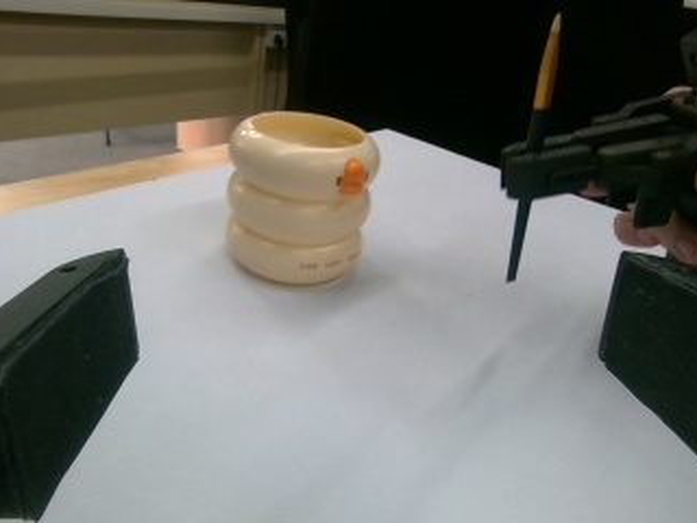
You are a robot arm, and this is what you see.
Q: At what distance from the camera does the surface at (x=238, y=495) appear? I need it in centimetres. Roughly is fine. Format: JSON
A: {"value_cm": 20}
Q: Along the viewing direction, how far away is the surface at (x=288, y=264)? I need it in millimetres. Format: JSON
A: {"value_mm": 316}
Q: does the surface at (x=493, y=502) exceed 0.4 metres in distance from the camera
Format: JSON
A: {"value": false}
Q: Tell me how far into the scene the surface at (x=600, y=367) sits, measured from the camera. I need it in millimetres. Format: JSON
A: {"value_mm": 317}
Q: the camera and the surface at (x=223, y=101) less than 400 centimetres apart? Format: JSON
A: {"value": true}
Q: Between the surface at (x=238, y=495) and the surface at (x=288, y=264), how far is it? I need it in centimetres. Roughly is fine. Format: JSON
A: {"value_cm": 15}
